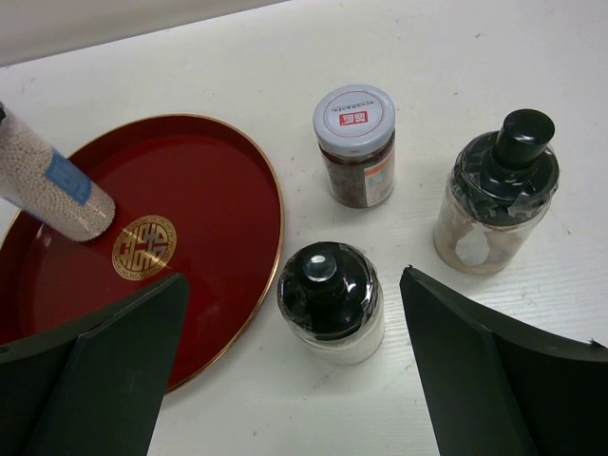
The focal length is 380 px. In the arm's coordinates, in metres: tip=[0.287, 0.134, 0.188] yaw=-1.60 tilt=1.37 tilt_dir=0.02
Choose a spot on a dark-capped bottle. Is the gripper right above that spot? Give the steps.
Dark-capped bottle: pixel (331, 302)
Going straight down, the gripper lands at: (318, 316)
Offset right in the image ≈ 0.008 m
Offset up in the image ≈ 0.005 m
Image right, in the arm's axes = (cos(yaw), sin(yaw)) = (cos(-1.60), sin(-1.60)) = (-0.029, -1.000)
Image up, in the arm's axes = (-sin(yaw), cos(yaw)) = (1.000, -0.029)
Move = offset right × image right + offset up × image up = 0.008 × (-0.029, -1.000) + 0.005 × (1.000, -0.029) = (0.005, -0.008) m
New position = tip + move = (0.287, 0.134) + (0.005, -0.008) = (0.292, 0.126) m
Length of the move = √(0.005² + (-0.008)²) = 0.009 m
Lined up (within 0.02 m)? 0.009 < 0.02, so yes
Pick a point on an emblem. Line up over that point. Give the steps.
Emblem: pixel (143, 247)
Going straight down, the gripper lands at: (318, 316)
Offset right in the image ≈ -0.194 m
Offset up in the image ≈ 0.110 m
Image right, in the arm's axes = (cos(yaw), sin(yaw)) = (cos(-1.60), sin(-1.60)) = (-0.029, -1.000)
Image up, in the arm's axes = (-sin(yaw), cos(yaw)) = (1.000, -0.029)
Move = offset right × image right + offset up × image up = -0.194 × (-0.029, -1.000) + 0.110 × (1.000, -0.029) = (0.116, 0.191) m
New position = tip + move = (0.287, 0.134) + (0.116, 0.191) = (0.403, 0.325) m
Length of the move = √(0.116² + 0.191²) = 0.223 m
Lined up before moving (within 0.02 m)? 0.223 ≥ 0.02, so no
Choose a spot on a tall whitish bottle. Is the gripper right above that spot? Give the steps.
Tall whitish bottle: pixel (47, 186)
Going straight down, the gripper lands at: (318, 316)
Offset right in the image ≈ -0.243 m
Offset up in the image ≈ 0.137 m
Image right, in the arm's axes = (cos(yaw), sin(yaw)) = (cos(-1.60), sin(-1.60)) = (-0.029, -1.000)
Image up, in the arm's axes = (-sin(yaw), cos(yaw)) = (1.000, -0.029)
Move = offset right × image right + offset up × image up = -0.243 × (-0.029, -1.000) + 0.137 × (1.000, -0.029) = (0.144, 0.239) m
New position = tip + move = (0.287, 0.134) + (0.144, 0.239) = (0.431, 0.373) m
Length of the move = √(0.144² + 0.239²) = 0.279 m
Lined up (within 0.02 m)? 0.279 ≥ 0.02, so no
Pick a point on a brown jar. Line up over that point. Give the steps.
Brown jar: pixel (356, 157)
Going straight down, the gripper lands at: (318, 316)
Offset right in the image ≈ 0.026 m
Offset up in the image ≈ 0.126 m
Image right, in the arm's axes = (cos(yaw), sin(yaw)) = (cos(-1.60), sin(-1.60)) = (-0.029, -1.000)
Image up, in the arm's axes = (-sin(yaw), cos(yaw)) = (1.000, -0.029)
Move = offset right × image right + offset up × image up = 0.026 × (-0.029, -1.000) + 0.126 × (1.000, -0.029) = (0.125, -0.030) m
New position = tip + move = (0.287, 0.134) + (0.125, -0.030) = (0.412, 0.104) m
Length of the move = √(0.125² + (-0.030)²) = 0.129 m
Lined up before moving (within 0.02 m)? 0.129 ≥ 0.02, so no
